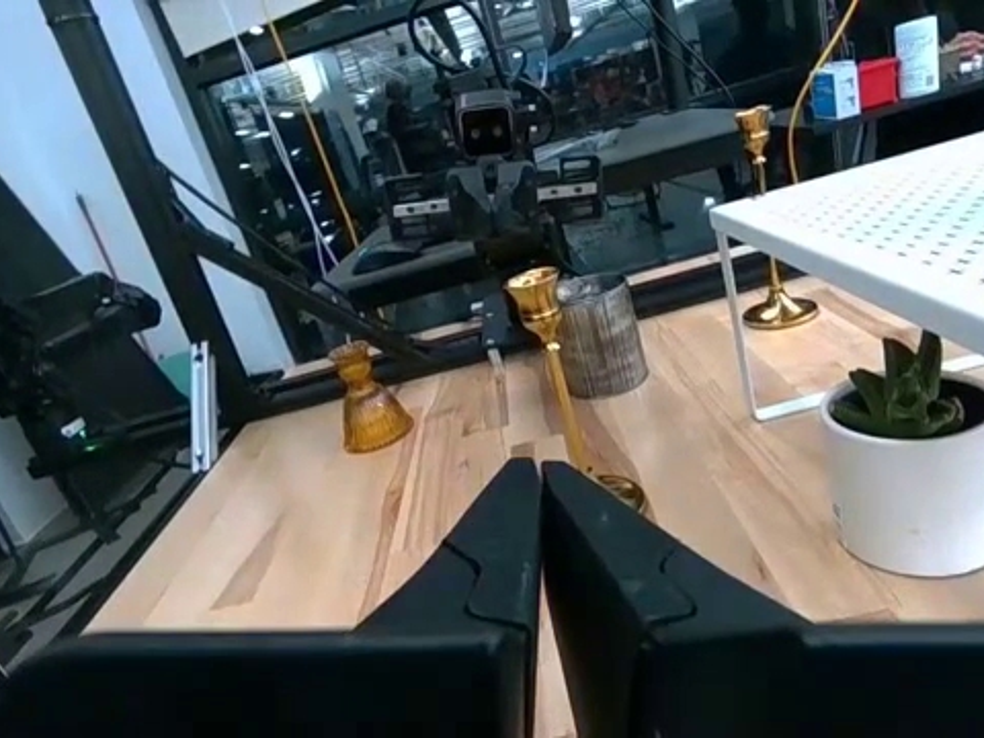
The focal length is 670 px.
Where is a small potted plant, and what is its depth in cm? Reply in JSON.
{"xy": [915, 423], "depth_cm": 29.3}
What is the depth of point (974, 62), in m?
2.427
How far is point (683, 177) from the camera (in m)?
1.112
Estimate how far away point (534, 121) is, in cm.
57.3
